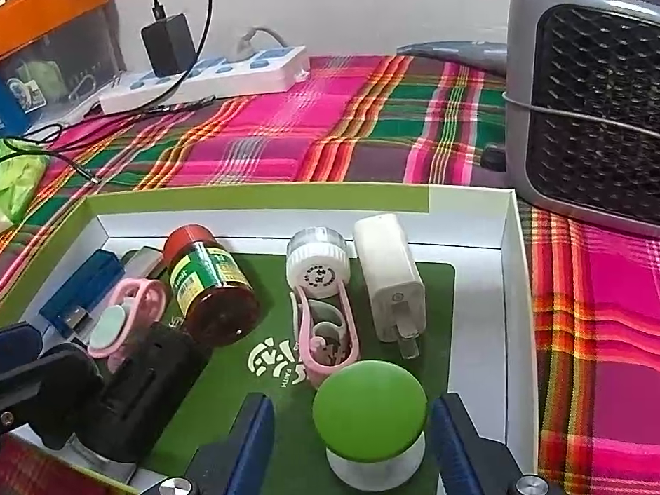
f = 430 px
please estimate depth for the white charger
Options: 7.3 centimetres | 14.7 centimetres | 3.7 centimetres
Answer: 14.7 centimetres
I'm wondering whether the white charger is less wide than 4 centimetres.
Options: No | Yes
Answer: Yes
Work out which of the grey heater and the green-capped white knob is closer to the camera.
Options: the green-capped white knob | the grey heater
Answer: the green-capped white knob
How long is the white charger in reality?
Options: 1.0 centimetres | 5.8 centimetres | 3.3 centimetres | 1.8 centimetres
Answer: 5.8 centimetres
